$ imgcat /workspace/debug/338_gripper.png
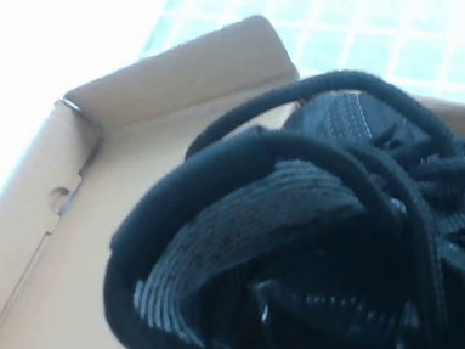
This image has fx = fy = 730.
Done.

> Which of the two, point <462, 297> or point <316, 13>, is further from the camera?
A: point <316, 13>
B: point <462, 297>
A: point <316, 13>
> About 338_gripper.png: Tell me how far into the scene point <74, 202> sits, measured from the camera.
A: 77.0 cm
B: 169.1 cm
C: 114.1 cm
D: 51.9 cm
D: 51.9 cm
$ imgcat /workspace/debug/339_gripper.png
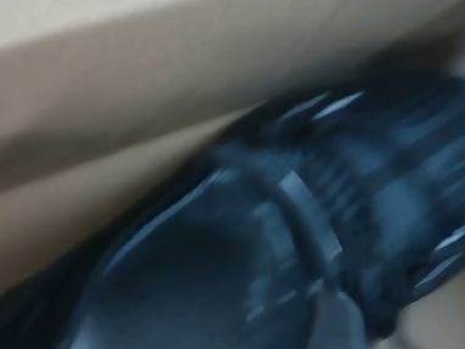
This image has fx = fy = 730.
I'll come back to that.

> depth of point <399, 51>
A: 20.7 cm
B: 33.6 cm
B: 33.6 cm
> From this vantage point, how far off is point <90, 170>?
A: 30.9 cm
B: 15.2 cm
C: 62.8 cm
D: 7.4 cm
A: 30.9 cm
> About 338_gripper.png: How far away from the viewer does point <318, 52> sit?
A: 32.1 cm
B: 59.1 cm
B: 59.1 cm
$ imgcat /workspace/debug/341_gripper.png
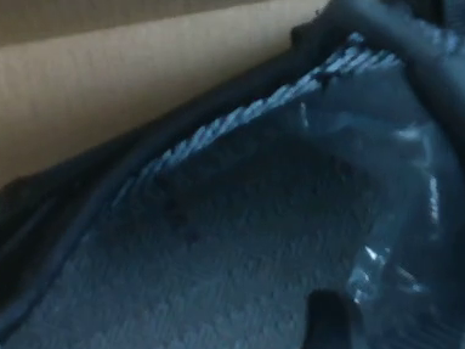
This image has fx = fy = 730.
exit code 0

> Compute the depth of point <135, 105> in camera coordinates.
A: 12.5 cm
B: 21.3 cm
B: 21.3 cm
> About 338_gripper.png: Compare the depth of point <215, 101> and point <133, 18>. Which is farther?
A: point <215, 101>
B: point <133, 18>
B: point <133, 18>
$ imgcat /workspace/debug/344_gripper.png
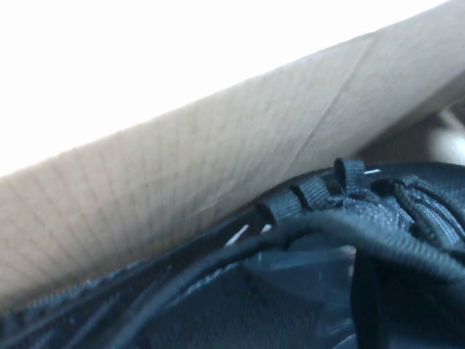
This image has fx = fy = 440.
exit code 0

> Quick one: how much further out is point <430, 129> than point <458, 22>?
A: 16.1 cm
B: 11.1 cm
B: 11.1 cm
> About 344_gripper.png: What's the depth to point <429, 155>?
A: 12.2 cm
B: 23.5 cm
B: 23.5 cm
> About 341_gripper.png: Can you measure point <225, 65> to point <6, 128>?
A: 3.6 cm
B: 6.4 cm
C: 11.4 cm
B: 6.4 cm
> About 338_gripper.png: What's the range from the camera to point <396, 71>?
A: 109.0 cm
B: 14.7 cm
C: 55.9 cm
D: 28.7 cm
C: 55.9 cm
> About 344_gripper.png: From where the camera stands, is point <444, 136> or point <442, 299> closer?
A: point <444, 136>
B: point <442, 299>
B: point <442, 299>
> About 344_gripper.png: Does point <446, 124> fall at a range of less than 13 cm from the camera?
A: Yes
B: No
B: No
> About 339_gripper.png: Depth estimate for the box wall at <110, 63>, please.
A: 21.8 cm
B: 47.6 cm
A: 21.8 cm
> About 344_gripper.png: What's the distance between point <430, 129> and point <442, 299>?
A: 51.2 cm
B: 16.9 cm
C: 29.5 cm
B: 16.9 cm
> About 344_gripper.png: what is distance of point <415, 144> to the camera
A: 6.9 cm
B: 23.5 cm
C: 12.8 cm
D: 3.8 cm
B: 23.5 cm
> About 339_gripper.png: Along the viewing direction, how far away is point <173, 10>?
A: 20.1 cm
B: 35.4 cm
A: 20.1 cm
